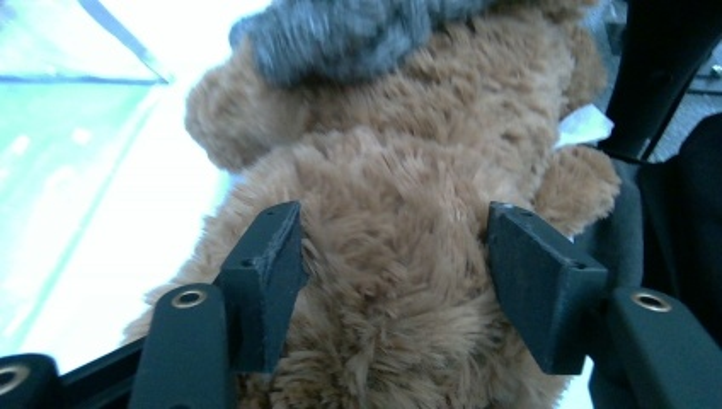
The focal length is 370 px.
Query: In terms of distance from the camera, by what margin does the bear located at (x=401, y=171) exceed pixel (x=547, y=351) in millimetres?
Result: 29mm
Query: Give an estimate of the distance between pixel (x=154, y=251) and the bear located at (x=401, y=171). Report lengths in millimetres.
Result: 194mm
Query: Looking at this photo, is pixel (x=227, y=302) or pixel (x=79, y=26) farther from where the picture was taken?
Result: pixel (x=79, y=26)
